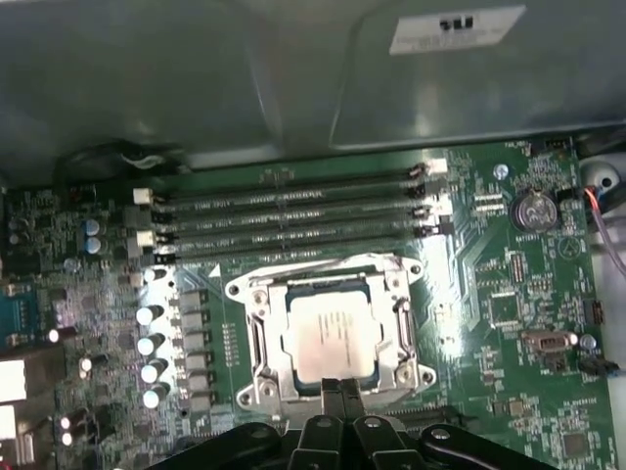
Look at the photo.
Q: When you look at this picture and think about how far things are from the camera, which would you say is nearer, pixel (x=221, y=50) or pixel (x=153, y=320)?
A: Pixel (x=221, y=50)
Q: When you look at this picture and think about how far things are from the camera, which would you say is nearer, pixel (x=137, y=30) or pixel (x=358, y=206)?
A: Pixel (x=137, y=30)
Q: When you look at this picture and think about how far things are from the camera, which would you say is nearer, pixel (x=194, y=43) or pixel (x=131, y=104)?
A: Pixel (x=194, y=43)
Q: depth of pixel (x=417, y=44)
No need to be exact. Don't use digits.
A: Ten centimetres
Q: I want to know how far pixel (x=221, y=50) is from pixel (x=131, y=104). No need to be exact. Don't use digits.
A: Five centimetres
